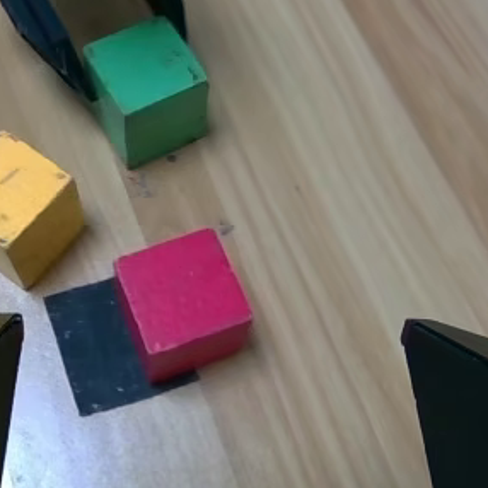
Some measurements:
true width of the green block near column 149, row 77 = 4.8 cm
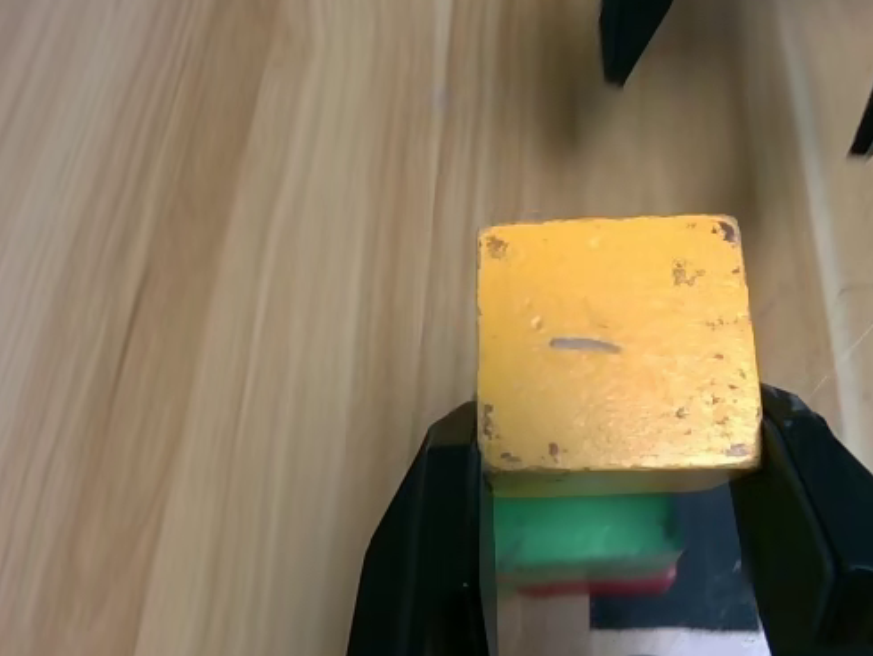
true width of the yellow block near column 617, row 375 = 4.3 cm
